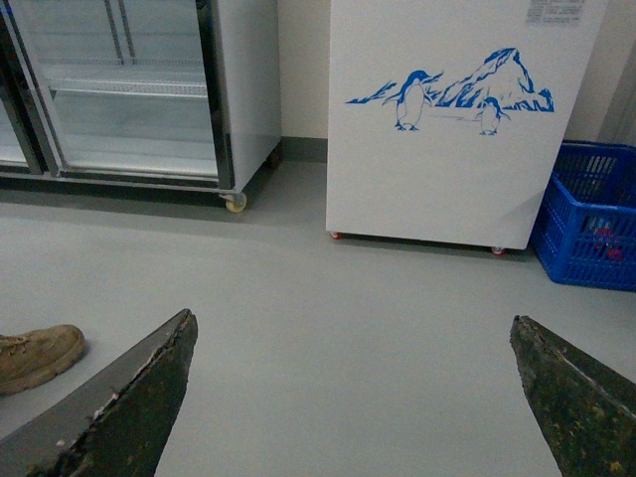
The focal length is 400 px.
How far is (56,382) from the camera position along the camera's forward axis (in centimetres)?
70.7

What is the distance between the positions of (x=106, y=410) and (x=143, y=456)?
0.72 inches

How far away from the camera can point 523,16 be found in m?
0.715

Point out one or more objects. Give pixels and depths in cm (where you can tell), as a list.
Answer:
- tan shoe (38,356): 70.4 cm
- grey floor (328,288)

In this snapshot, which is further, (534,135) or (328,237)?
(328,237)

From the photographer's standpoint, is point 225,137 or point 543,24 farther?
point 225,137

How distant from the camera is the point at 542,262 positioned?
0.966 metres

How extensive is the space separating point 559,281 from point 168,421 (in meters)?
1.020

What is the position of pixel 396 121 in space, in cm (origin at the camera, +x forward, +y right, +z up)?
(86.1, 17.1, 26.7)

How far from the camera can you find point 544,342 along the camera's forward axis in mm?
86

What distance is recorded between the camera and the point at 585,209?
0.815m

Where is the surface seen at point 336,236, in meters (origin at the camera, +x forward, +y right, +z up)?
(1.059, 0.050, 0.022)

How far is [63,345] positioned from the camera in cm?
73.0

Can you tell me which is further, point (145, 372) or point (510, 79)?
point (510, 79)

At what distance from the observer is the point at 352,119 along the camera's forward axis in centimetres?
87.8

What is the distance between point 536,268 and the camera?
96.1 centimetres

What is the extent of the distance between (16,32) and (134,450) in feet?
4.072

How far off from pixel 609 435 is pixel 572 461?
1.3 cm
